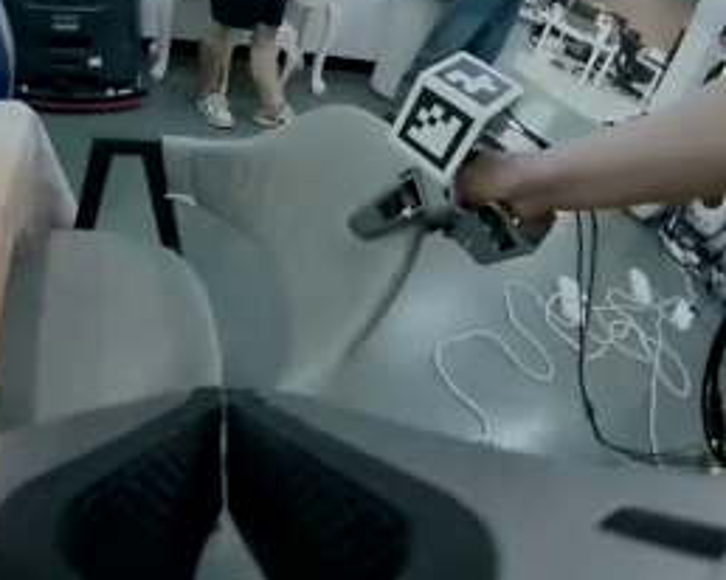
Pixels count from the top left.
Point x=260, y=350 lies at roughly 113.2 centimetres from the camera.
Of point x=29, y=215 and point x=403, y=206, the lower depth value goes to point x=403, y=206.
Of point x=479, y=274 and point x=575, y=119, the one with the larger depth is point x=575, y=119.
